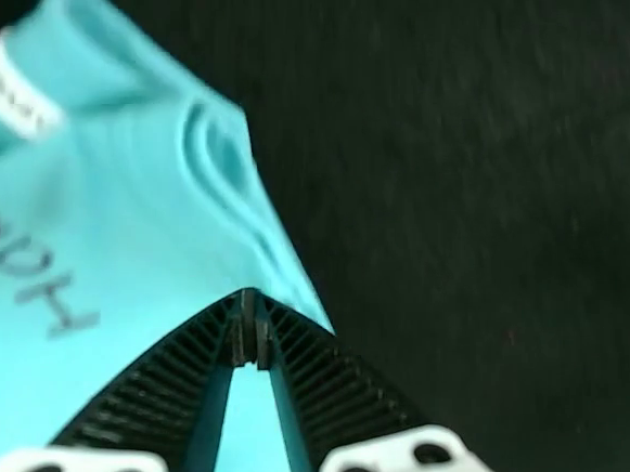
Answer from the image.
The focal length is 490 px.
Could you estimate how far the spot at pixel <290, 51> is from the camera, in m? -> 0.17 meters
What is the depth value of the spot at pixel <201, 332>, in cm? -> 11 centimeters
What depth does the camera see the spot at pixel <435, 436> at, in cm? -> 8 centimeters
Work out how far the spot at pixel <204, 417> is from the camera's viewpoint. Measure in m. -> 0.09 meters
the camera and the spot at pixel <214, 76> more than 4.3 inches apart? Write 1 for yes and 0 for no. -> 1
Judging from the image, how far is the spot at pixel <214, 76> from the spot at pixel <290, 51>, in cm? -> 3 centimeters
